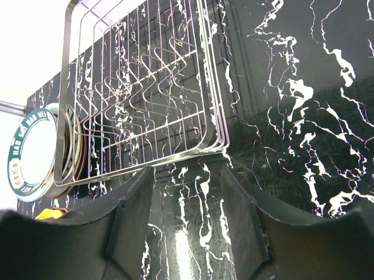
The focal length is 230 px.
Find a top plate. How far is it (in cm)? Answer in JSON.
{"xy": [31, 149], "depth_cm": 54.0}
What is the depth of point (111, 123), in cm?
51.0
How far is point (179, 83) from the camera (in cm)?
41.8
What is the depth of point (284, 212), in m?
0.074
